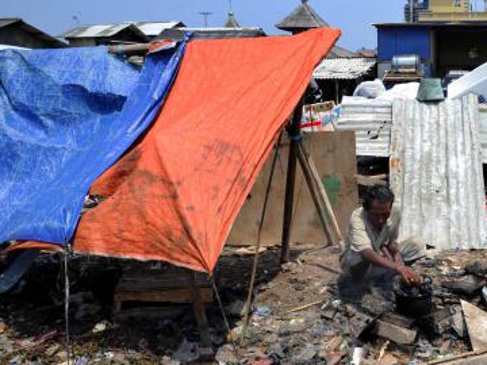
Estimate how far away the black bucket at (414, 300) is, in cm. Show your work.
Endpoints: (424, 276), (424, 316)
Physical size: about 26.5 cm
Size in the image = 316 - 276 = 40 px
Focal length: about 580 px
Depth = focal length * physical size / size in the image = 580 * 26.5 / 40 = 384.2 cm
